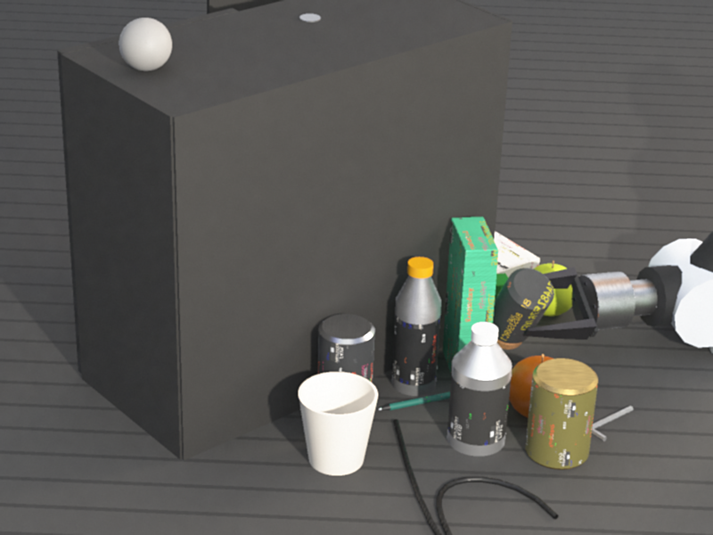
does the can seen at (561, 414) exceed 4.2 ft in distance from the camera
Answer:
yes
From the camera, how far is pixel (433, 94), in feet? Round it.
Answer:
about 6 ft
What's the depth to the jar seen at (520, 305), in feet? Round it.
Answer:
about 6 ft
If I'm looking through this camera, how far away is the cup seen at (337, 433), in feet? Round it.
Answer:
about 6 ft
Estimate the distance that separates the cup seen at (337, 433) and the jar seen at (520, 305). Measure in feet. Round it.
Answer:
about 1 ft
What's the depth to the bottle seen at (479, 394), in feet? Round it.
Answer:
about 6 ft
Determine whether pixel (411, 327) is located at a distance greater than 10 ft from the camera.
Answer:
no
